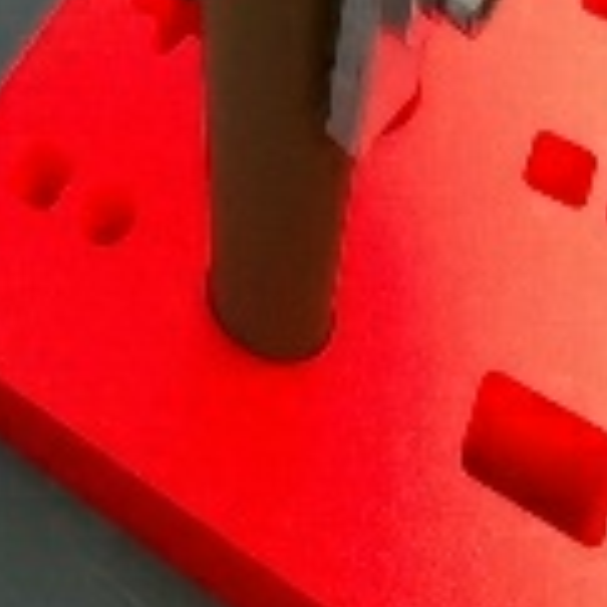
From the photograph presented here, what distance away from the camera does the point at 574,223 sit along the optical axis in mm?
230

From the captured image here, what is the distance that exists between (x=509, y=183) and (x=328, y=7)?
0.12 m

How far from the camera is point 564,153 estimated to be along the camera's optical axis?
24.6cm

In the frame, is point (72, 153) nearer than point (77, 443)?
No

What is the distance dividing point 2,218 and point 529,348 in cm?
15.2

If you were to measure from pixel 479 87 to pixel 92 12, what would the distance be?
0.429 feet

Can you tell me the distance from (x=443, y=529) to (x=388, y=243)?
2.44 inches

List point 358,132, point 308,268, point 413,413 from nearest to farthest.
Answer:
point 358,132 < point 308,268 < point 413,413

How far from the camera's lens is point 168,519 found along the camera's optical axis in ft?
0.68

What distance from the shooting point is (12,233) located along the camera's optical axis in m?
0.23

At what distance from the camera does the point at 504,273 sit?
223mm

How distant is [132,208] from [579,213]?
130 mm

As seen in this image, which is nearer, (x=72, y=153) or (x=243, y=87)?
(x=243, y=87)

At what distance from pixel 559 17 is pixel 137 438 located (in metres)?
0.17

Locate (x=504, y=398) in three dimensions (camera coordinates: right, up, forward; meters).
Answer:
(0.053, -0.018, 0.218)

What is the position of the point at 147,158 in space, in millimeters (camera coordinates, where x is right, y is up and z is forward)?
(-48, 34, 237)

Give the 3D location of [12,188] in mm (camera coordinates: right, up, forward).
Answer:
(-90, 27, 235)

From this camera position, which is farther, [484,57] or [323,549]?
[484,57]

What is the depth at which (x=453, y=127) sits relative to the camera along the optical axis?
24.3cm

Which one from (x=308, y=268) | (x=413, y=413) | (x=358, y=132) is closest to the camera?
(x=358, y=132)

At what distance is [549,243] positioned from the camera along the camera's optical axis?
0.745 ft

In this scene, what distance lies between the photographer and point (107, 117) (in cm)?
24.3

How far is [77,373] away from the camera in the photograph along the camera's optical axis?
208 millimetres
